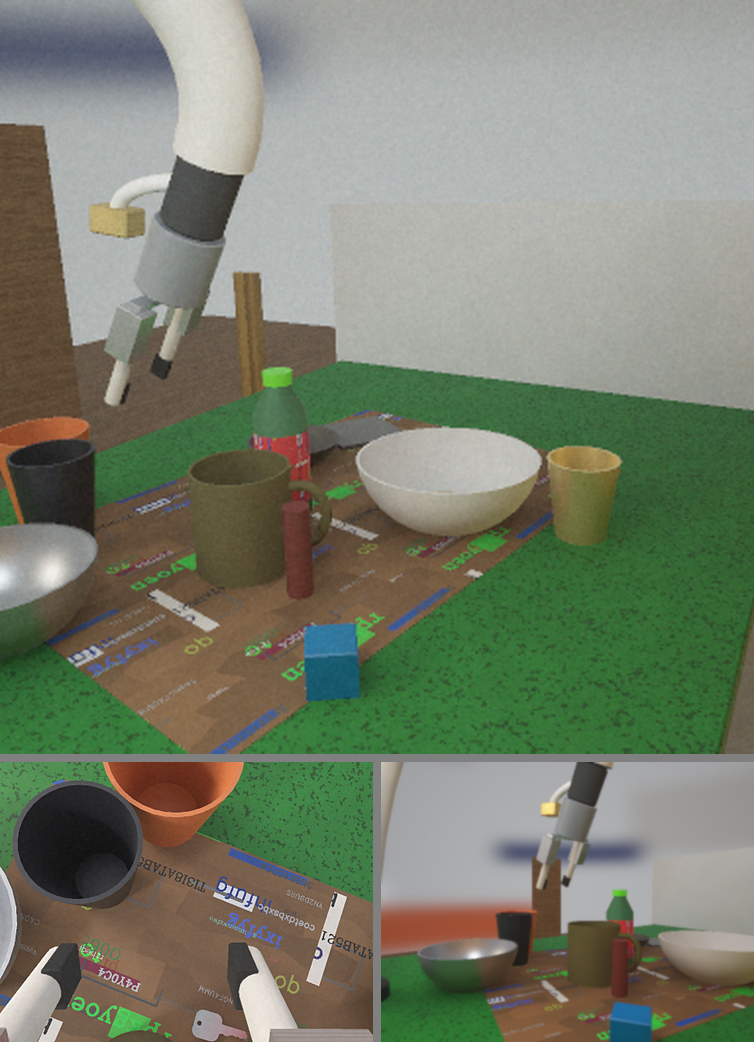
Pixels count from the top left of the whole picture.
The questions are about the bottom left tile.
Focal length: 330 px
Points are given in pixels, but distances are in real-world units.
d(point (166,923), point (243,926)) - 6.9 cm
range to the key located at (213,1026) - 28.2 cm
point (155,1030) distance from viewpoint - 27.9 cm
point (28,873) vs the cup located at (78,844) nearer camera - point (28,873)
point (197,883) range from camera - 30.3 cm
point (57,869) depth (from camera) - 24.7 cm
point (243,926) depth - 30.1 cm
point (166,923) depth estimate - 29.4 cm
